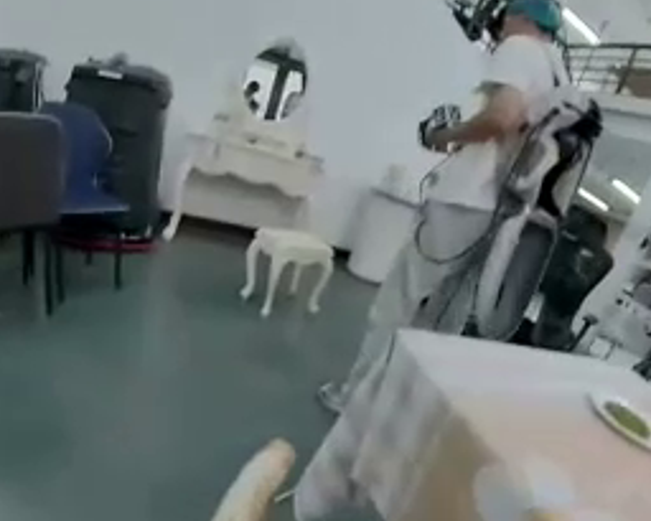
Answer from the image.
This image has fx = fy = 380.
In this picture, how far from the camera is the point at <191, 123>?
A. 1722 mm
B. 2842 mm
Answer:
B.
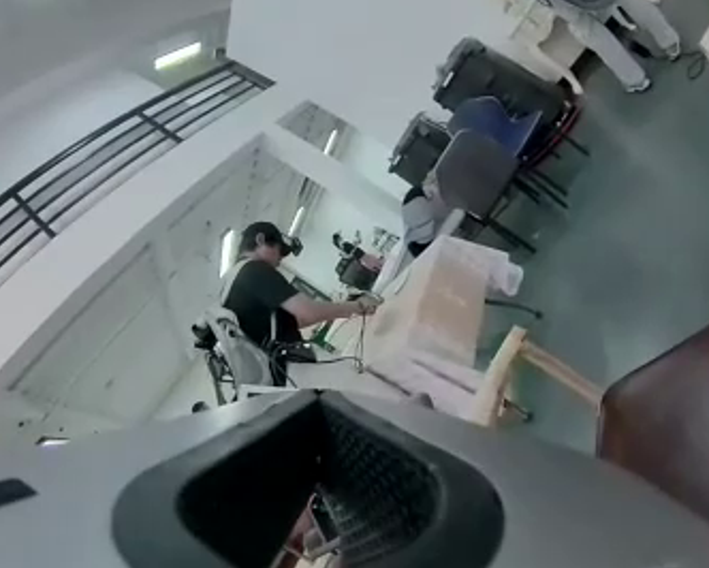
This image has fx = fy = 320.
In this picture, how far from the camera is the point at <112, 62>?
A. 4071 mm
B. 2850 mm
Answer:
B.
